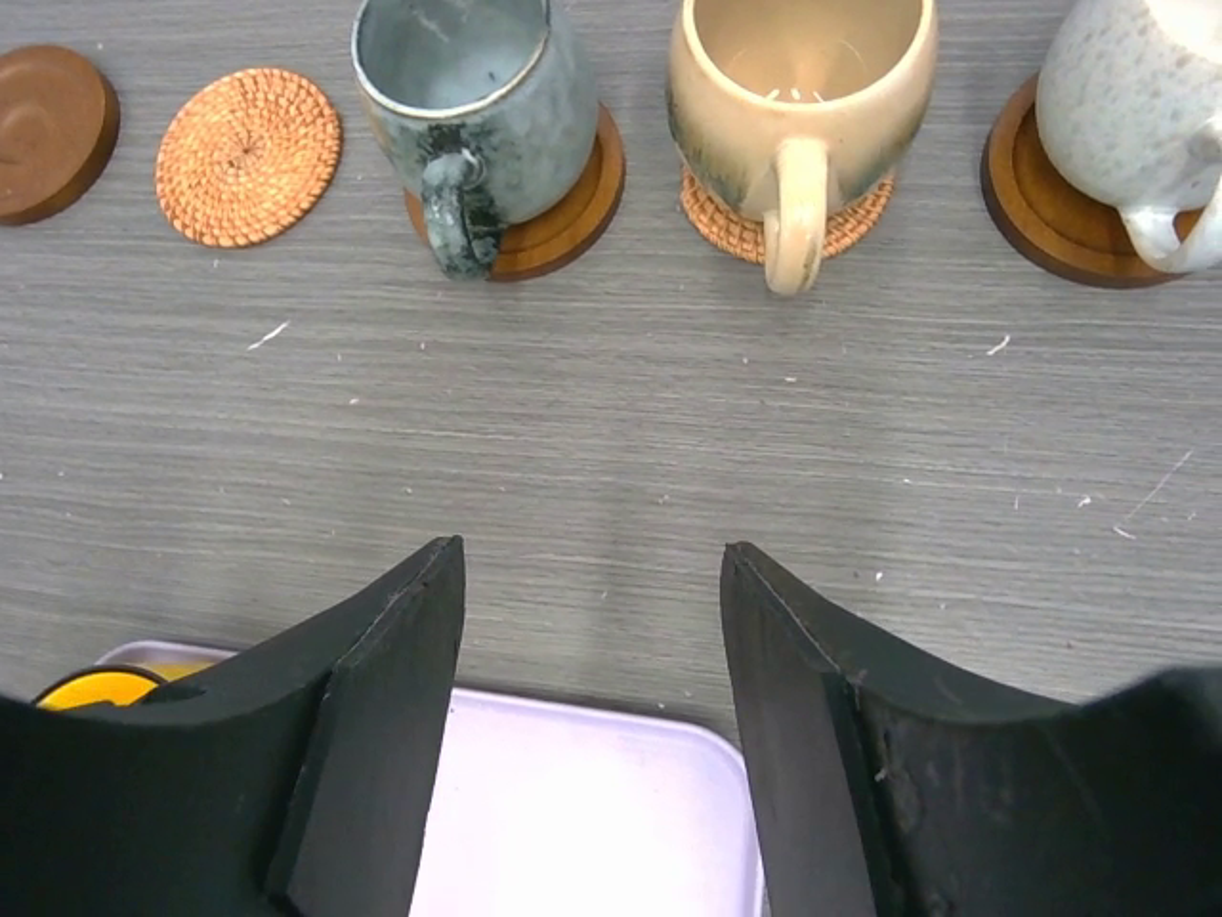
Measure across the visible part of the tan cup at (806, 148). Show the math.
Real span ≈ 8.4 cm
Edge pixels: (678, 148), (905, 148)
Span in the image = 905 - 678 = 227 px
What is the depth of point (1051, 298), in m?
0.317
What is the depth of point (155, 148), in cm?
41.4
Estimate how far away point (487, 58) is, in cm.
32.7
